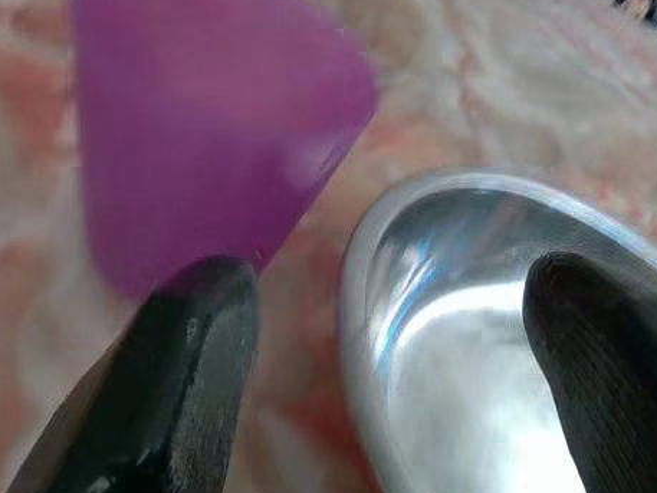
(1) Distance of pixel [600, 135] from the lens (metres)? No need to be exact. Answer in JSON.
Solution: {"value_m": 0.40}
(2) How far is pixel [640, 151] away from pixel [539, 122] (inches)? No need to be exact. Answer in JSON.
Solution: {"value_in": 4}
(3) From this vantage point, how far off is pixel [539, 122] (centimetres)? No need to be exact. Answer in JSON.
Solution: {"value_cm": 37}
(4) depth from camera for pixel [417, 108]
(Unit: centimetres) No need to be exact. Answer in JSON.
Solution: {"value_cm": 31}
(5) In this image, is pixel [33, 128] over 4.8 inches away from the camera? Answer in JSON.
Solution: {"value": true}
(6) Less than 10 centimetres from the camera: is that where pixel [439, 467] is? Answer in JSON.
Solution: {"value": false}
